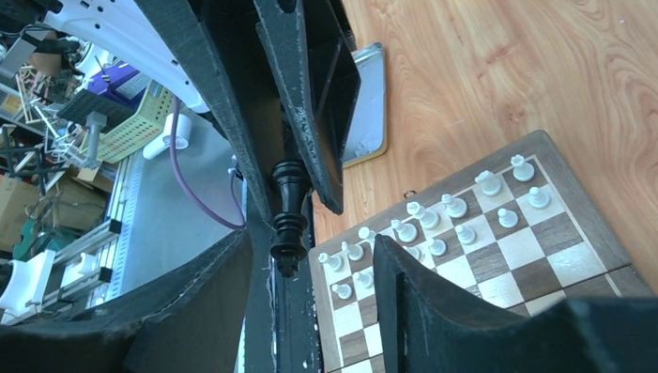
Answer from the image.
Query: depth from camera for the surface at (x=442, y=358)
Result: 6.1 cm
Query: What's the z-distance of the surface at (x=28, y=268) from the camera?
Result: 94.6 cm
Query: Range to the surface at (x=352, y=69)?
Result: 19.7 cm
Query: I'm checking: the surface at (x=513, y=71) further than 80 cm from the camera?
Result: no
